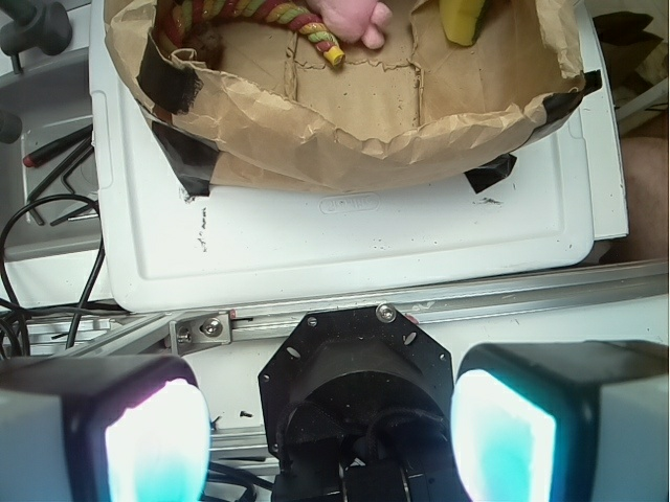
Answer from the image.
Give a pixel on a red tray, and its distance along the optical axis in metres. This photo doesn't show any red tray.
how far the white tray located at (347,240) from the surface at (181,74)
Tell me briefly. Estimated: 0.175 m.
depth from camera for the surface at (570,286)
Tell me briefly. Roughly 0.285 m.
